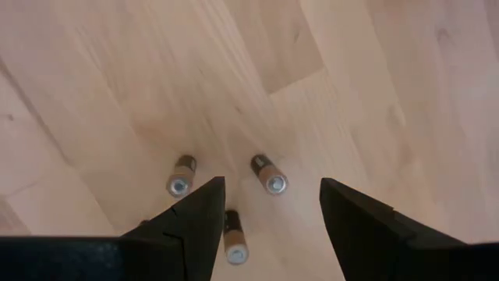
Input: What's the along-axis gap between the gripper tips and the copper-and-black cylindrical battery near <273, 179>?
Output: Roughly 2.7 cm
